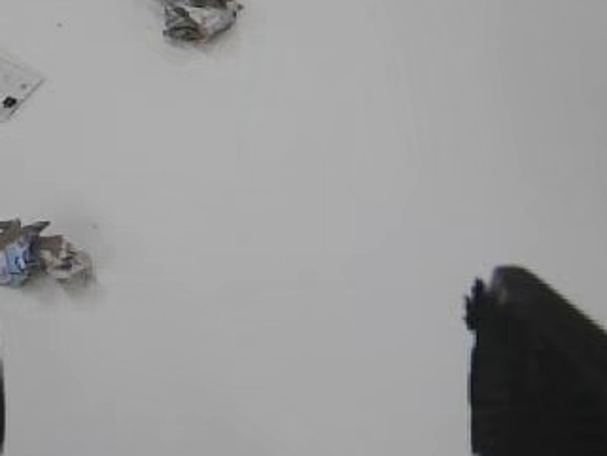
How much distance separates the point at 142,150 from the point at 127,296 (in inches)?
2.71

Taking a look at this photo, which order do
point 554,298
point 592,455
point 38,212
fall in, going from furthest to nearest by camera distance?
point 38,212, point 554,298, point 592,455

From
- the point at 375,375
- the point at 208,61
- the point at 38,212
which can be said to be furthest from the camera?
the point at 208,61

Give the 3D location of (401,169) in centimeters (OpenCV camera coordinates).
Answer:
(4.1, -2.5, 39.5)

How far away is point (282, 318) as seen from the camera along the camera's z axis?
0.364 meters

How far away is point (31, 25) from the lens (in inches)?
17.35

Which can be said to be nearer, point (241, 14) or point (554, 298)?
point (554, 298)

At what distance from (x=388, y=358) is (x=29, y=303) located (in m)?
0.141

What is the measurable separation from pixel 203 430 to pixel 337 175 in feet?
0.388

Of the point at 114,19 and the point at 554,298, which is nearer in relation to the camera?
the point at 554,298

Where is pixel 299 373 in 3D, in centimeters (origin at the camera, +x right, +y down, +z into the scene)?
(-0.2, 5.3, 35.4)

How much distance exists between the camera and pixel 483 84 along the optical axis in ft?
1.364

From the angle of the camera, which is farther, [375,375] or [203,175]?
[203,175]

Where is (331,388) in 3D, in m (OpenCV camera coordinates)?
(0.010, 0.058, 0.351)

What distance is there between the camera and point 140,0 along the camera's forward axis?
44.6cm

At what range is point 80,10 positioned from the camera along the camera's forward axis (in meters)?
0.445

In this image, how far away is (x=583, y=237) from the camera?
0.378 metres

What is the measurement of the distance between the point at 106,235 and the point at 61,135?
0.188ft

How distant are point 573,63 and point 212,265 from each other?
18.6cm

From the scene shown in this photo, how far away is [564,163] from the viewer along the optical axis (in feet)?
1.295

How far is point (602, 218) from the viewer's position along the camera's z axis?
1.253 feet

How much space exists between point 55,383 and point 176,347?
0.153 ft

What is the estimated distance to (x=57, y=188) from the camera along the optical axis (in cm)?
39.5
